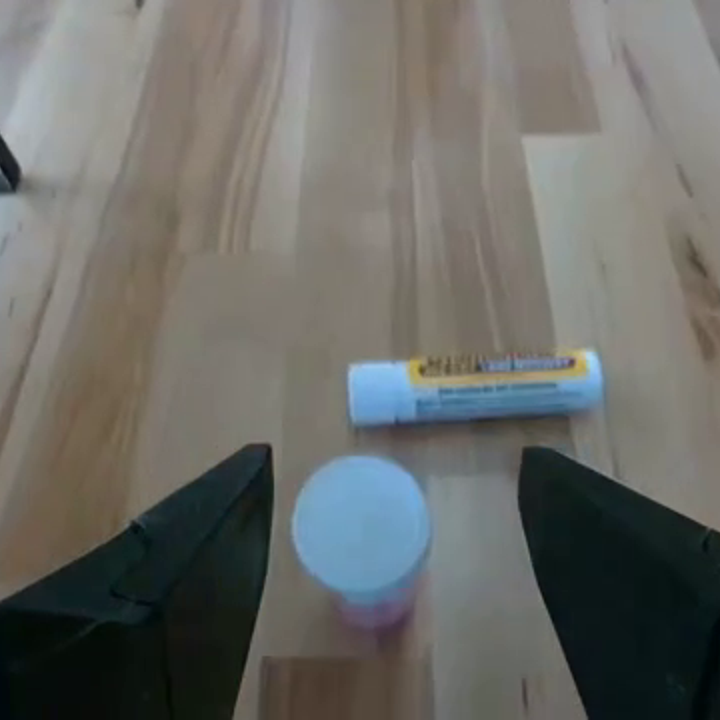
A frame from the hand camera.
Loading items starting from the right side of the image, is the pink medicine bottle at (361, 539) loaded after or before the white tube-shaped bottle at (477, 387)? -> after
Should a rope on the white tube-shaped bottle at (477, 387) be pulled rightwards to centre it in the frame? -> no
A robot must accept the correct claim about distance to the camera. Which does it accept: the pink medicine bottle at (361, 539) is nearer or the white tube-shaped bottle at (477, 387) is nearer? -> the pink medicine bottle is nearer
